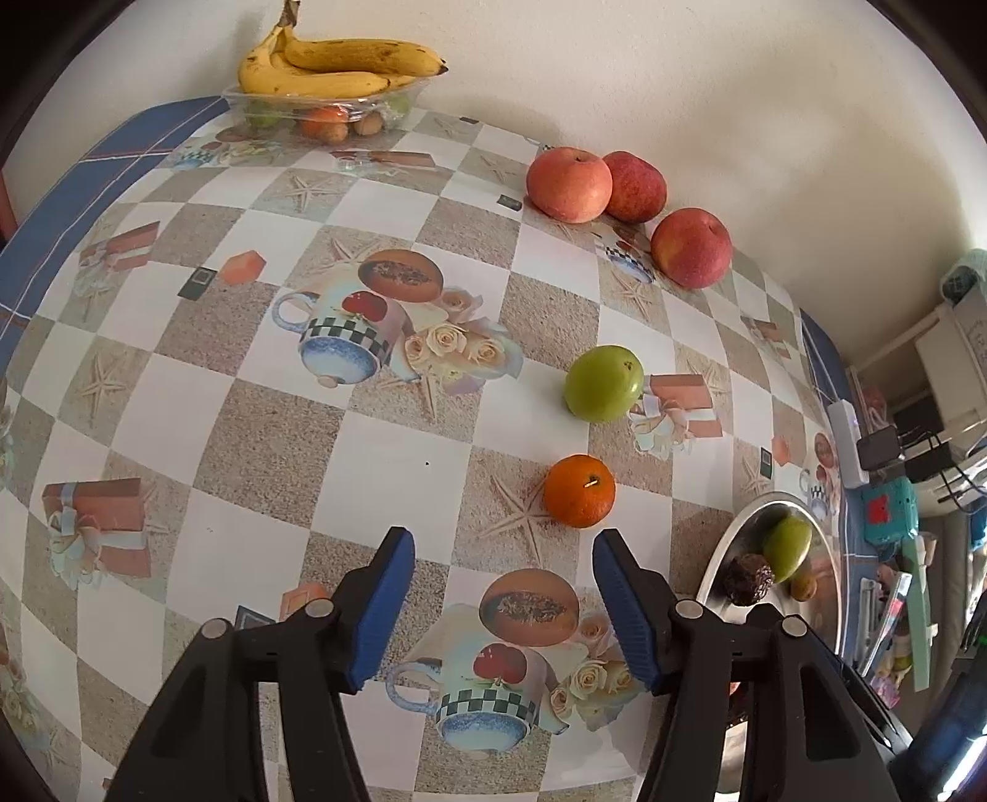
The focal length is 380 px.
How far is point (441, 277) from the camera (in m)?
0.221
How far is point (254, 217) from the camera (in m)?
0.192
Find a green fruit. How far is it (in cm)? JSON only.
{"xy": [604, 382], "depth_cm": 18.2}
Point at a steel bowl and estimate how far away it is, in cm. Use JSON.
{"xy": [772, 511], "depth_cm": 22.1}
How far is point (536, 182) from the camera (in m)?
0.257
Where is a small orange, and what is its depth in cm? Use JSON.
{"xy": [580, 488], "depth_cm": 17.3}
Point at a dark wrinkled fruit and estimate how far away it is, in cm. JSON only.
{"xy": [748, 575], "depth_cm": 19.2}
